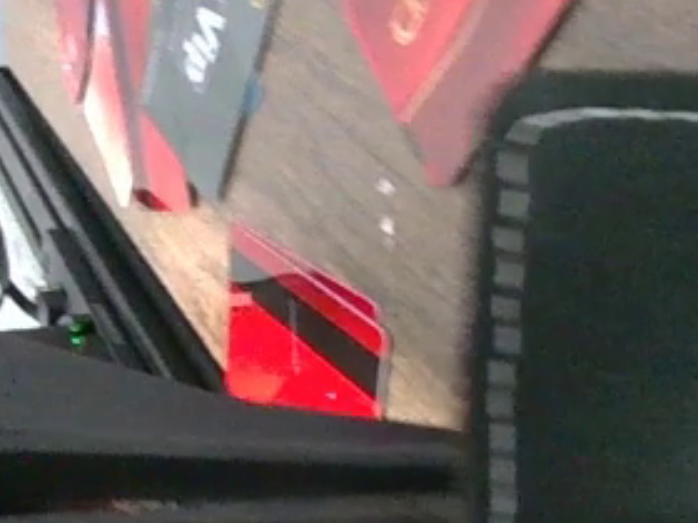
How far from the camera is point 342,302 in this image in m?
0.232

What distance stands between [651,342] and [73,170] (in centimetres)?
42.9

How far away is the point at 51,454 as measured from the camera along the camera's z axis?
11.0 cm

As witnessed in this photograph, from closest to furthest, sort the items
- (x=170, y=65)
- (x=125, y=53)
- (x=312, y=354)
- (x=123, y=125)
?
(x=312, y=354), (x=170, y=65), (x=125, y=53), (x=123, y=125)

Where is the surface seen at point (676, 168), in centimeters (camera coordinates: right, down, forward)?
(2.6, -0.7, 7.9)

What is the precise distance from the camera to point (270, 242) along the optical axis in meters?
0.265

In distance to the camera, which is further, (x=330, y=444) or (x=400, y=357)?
(x=400, y=357)

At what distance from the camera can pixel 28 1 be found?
495 millimetres

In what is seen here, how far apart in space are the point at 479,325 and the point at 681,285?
1.8 centimetres

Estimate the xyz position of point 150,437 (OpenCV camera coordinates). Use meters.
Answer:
(-0.023, 0.020, 0.111)

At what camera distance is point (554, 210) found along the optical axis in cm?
8.4

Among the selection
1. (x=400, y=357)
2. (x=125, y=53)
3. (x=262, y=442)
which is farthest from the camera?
(x=125, y=53)

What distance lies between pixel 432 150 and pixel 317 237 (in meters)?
0.056

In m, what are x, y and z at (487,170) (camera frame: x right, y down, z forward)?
(0.012, -0.008, 0.087)

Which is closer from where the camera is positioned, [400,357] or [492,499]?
[492,499]

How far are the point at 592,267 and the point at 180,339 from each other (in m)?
0.274

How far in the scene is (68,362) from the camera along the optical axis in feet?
0.391

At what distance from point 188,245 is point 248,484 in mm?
215

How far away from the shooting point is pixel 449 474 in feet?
0.368

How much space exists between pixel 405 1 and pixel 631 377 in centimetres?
13.0

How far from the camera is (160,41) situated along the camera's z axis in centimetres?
30.6

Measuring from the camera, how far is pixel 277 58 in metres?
0.253
